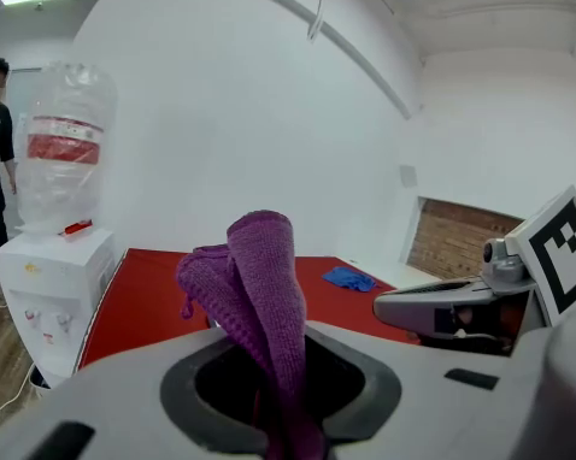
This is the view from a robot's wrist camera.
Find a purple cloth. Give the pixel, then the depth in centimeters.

(263, 287), 7cm

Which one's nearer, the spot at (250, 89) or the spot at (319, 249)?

spot at (250, 89)

